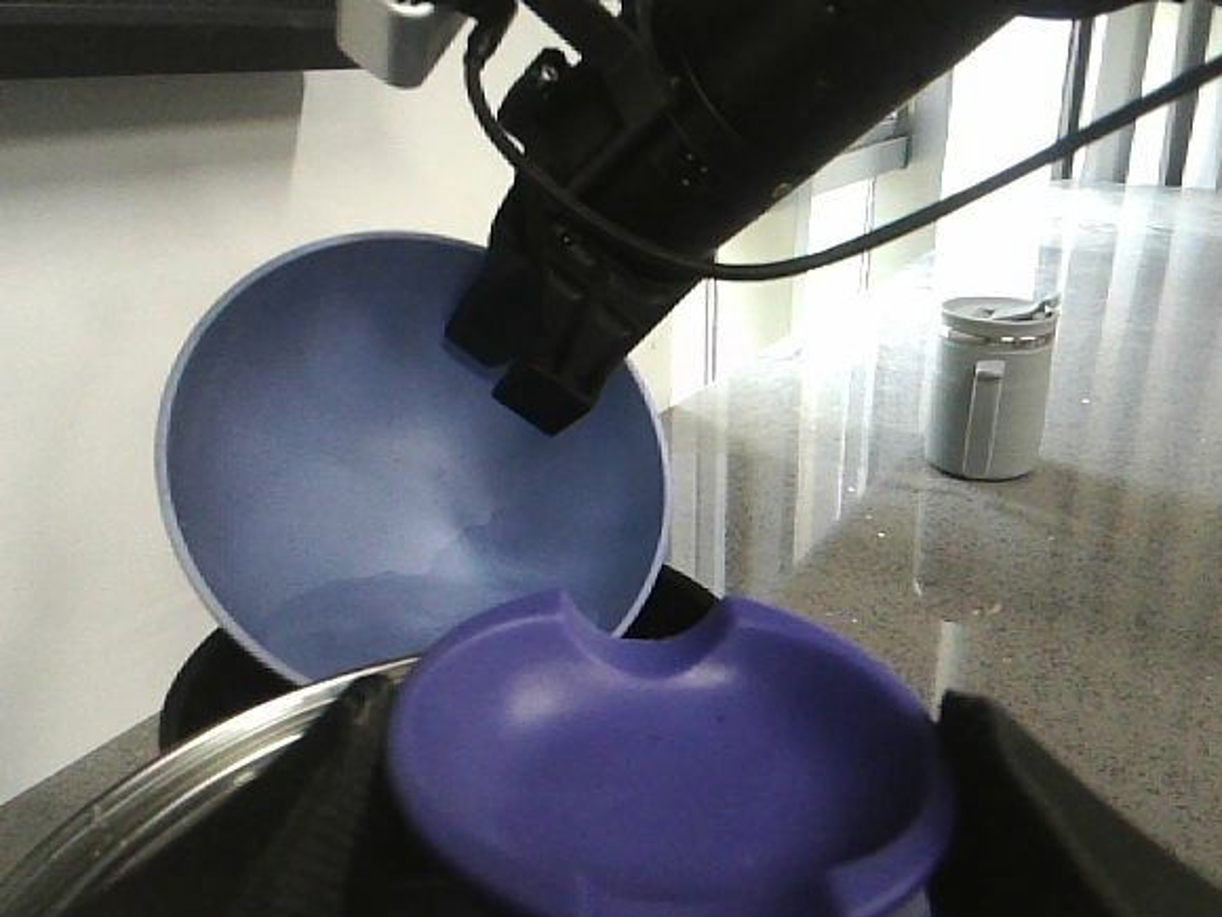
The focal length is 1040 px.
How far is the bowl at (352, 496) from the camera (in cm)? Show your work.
Physical size ≈ 14.3 cm
Edge pixels: (158, 486), (651, 406)
Size in pixels = √((651 - 158)² + (486 - 406)²) = 499 px
Depth = focal length × physical size / size in pixels = 1040 × 14.3 / 499 = 29.8 cm
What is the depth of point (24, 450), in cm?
43.2
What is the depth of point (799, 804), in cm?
10.4
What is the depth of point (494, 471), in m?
0.345
